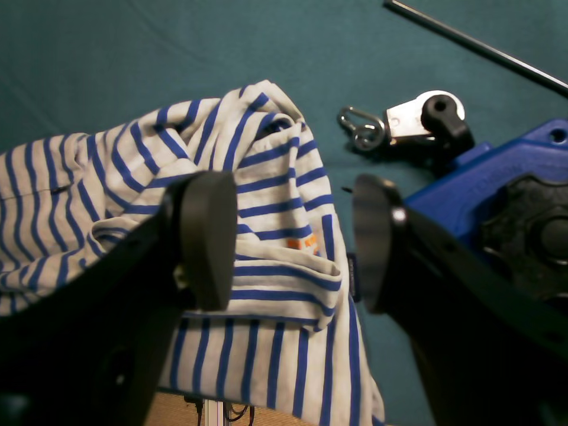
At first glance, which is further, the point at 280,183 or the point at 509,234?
the point at 280,183

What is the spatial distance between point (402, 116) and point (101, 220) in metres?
0.212

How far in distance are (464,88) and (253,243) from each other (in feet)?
0.544

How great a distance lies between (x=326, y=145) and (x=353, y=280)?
0.093 meters

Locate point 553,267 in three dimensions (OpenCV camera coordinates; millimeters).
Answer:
(116, 23, 135)

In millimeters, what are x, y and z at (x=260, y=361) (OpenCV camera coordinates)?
(-15, 97, 212)

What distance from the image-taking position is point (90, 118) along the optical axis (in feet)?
0.913

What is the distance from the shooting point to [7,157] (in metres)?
0.276

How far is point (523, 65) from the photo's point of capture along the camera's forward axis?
0.195 metres

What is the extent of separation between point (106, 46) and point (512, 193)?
0.318m

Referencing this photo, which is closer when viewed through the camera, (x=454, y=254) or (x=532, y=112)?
(x=454, y=254)

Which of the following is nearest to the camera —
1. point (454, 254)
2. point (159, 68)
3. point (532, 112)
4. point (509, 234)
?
point (454, 254)

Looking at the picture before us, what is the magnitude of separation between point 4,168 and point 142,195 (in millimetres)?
162

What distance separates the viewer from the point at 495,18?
0.202 meters

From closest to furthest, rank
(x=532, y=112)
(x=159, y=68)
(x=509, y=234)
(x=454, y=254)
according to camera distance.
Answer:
(x=454, y=254)
(x=509, y=234)
(x=532, y=112)
(x=159, y=68)

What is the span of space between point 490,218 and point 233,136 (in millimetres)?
151

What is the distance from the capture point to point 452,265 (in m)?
0.066

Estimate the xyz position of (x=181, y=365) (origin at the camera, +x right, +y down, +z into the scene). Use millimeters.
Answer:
(-70, 106, 225)

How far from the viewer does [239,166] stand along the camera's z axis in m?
0.215

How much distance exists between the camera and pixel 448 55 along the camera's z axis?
20.8cm

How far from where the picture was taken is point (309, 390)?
0.201m

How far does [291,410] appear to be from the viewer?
20.3cm

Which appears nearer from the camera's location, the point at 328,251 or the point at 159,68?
the point at 328,251
